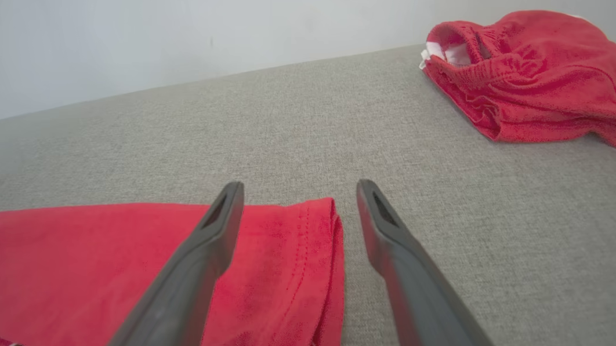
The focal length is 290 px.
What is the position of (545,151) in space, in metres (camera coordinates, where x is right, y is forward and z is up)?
(0.158, 0.184, 0.014)

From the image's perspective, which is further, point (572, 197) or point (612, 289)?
point (572, 197)

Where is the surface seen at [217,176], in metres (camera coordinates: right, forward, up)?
(-0.067, 0.209, -0.002)

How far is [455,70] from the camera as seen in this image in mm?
215

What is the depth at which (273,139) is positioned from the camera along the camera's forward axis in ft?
0.762

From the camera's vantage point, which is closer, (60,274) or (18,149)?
(60,274)

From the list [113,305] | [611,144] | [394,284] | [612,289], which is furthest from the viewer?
[611,144]

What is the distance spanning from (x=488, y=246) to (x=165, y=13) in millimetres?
587

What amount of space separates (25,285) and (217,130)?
16.9 cm

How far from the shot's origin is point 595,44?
0.222 m

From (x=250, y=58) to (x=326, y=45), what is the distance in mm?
147

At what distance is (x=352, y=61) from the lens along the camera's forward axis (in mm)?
344

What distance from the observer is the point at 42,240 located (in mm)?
186

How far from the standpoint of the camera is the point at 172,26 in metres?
0.511

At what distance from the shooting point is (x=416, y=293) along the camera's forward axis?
2.59 inches

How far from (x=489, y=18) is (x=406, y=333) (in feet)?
2.003

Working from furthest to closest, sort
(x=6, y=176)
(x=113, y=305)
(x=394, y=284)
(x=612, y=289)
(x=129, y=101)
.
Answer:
(x=129, y=101) → (x=6, y=176) → (x=113, y=305) → (x=612, y=289) → (x=394, y=284)

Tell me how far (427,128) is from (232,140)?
15.7 centimetres

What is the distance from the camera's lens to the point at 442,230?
0.153 metres

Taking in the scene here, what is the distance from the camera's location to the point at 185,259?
75 millimetres

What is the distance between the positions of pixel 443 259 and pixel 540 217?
0.206 ft

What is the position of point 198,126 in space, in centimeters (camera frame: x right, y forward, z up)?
(-10.4, 26.8, 4.4)
